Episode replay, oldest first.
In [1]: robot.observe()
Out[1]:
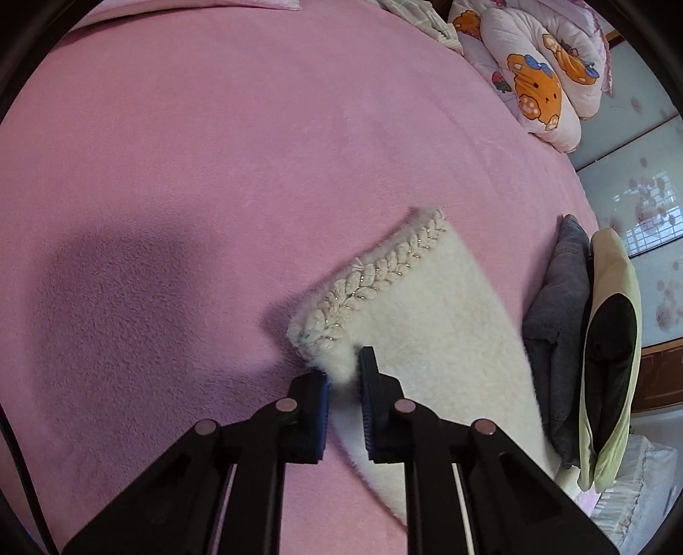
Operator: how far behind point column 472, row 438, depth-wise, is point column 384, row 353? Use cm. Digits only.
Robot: 6.6
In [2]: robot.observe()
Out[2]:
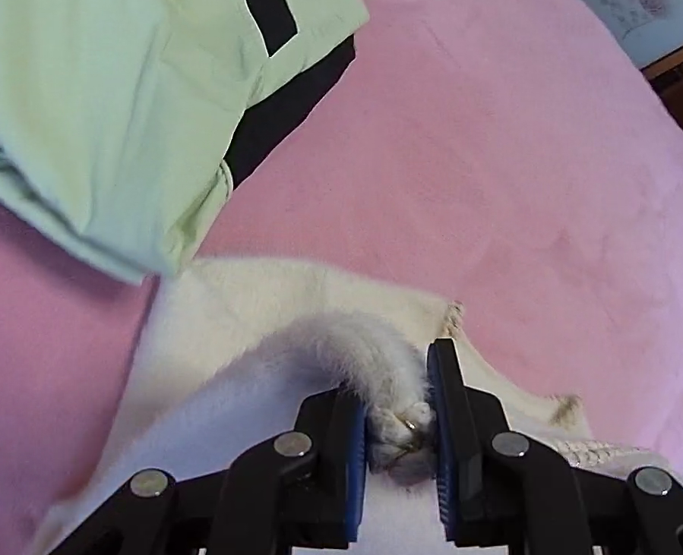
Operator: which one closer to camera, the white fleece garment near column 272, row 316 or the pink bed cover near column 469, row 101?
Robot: white fleece garment
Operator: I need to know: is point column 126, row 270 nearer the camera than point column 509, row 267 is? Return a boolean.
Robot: true
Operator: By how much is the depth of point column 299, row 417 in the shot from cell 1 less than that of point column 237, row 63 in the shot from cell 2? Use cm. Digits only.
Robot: 18.8
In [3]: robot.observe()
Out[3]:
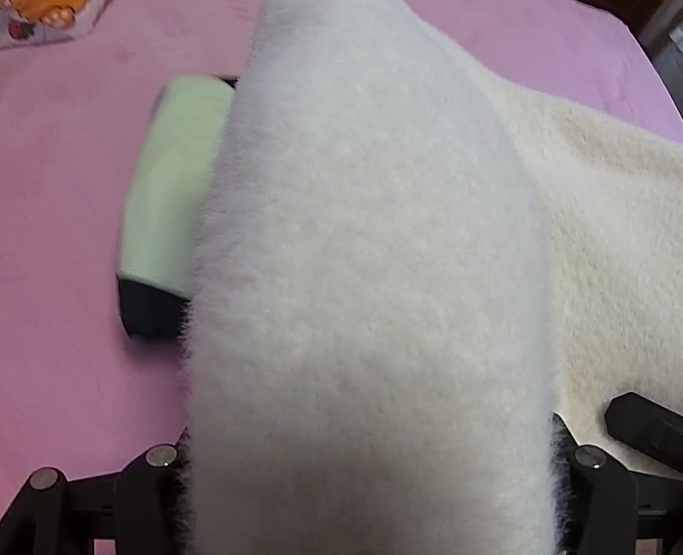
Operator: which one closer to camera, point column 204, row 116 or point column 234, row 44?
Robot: point column 204, row 116
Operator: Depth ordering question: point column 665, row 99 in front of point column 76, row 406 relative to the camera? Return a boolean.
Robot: false
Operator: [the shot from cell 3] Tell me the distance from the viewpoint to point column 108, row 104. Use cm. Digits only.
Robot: 49.9
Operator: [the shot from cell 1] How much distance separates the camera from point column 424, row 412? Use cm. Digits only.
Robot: 7.5
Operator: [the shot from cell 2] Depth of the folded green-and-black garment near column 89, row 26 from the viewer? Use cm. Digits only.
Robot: 20.7
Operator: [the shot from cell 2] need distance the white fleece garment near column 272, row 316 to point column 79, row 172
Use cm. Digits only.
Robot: 16.9
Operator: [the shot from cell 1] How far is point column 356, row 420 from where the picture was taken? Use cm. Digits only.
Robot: 11.4
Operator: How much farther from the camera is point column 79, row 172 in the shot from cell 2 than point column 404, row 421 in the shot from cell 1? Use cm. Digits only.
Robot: 13.2
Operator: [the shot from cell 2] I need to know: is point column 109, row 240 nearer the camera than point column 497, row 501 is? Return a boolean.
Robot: false
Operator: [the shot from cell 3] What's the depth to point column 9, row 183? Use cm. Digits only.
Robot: 42.4
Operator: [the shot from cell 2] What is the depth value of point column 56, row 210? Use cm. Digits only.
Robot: 21.0
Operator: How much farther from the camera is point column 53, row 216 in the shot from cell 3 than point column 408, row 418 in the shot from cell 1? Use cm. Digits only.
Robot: 35.4
